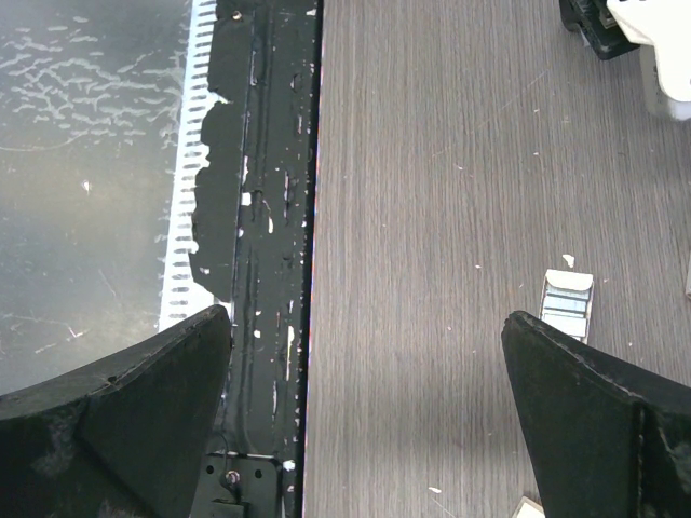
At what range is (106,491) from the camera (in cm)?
8.3

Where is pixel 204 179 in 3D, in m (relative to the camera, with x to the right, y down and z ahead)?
(-0.121, -0.069, 0.414)

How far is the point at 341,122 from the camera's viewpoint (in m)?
0.39

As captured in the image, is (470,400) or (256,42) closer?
(470,400)

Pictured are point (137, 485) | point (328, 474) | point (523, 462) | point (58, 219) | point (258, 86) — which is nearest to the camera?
point (137, 485)

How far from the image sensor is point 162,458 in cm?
10.5

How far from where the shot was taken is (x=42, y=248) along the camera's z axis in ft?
1.48

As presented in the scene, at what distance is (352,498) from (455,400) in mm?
101

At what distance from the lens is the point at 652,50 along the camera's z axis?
0.695 feet

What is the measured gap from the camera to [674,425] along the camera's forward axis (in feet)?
0.20

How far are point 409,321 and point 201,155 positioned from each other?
0.23 metres

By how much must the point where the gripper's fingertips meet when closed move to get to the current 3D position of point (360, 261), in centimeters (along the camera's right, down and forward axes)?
(0.5, -1.8, 21.3)

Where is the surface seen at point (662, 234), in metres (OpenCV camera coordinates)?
(0.216, -0.017, 0.302)

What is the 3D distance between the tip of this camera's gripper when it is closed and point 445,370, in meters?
0.20

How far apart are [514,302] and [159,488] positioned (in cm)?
27.3

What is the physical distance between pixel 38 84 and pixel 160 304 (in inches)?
11.18

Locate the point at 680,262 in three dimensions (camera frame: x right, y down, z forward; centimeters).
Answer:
(22.4, 0.2, 29.6)

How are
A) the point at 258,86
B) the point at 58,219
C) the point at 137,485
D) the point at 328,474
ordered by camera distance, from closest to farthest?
the point at 137,485 < the point at 328,474 < the point at 258,86 < the point at 58,219

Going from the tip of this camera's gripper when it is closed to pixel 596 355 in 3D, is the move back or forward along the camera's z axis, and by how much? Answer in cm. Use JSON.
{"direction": "back", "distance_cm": 5.0}

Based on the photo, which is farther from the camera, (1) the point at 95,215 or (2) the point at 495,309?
(1) the point at 95,215

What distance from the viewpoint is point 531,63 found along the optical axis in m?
0.35

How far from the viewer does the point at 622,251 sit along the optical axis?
30.8 cm

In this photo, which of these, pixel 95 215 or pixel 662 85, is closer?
pixel 662 85

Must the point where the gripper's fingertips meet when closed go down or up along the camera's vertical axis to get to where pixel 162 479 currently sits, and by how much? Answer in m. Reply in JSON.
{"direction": "down", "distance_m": 0.029}

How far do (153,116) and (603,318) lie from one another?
0.41 m

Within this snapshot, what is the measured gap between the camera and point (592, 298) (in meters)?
0.30

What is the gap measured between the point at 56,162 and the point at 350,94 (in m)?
0.30
